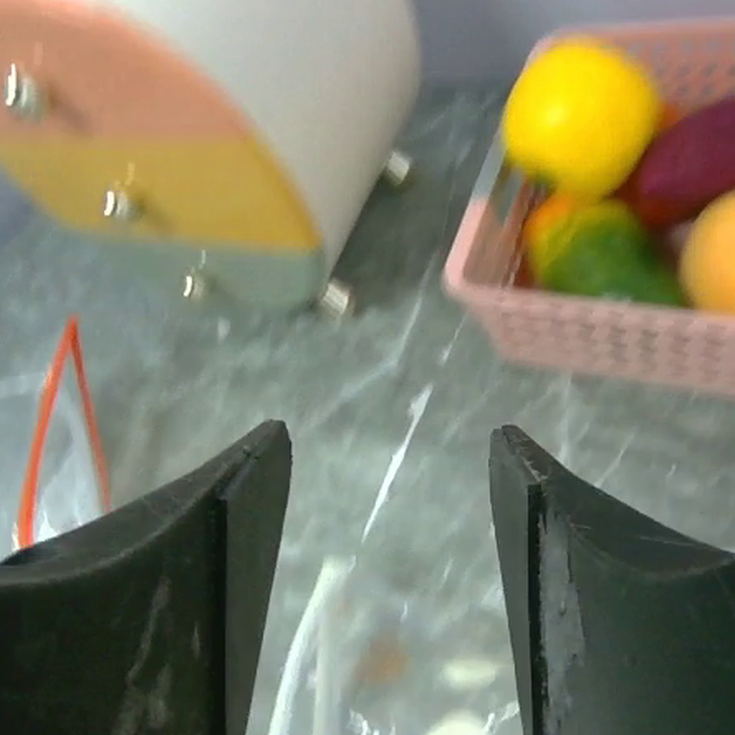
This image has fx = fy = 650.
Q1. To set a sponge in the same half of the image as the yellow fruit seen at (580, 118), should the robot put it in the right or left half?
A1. right

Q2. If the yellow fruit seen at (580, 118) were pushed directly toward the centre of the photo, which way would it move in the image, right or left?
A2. left

